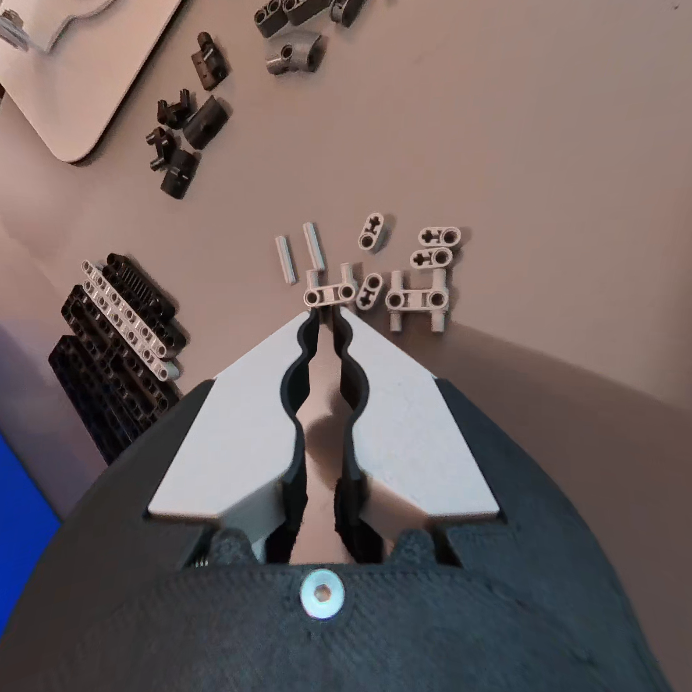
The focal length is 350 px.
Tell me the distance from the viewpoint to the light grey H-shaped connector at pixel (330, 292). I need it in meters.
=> About 0.150 meters
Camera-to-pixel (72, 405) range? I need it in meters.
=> About 0.212 meters
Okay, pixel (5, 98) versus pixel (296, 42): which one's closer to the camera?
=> Pixel (296, 42)
